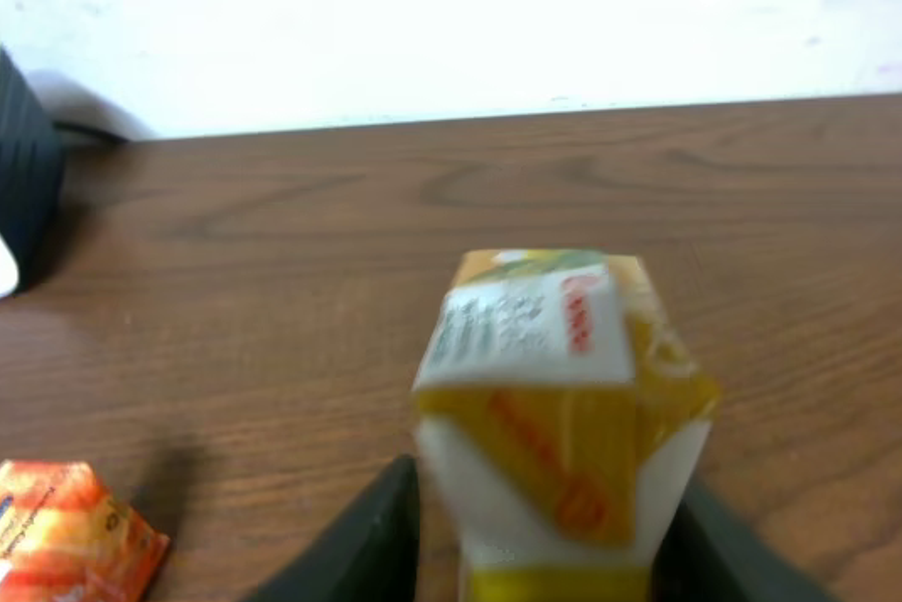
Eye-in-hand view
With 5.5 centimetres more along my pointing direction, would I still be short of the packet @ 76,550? no
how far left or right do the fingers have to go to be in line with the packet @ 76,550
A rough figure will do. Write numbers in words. twelve centimetres to the left
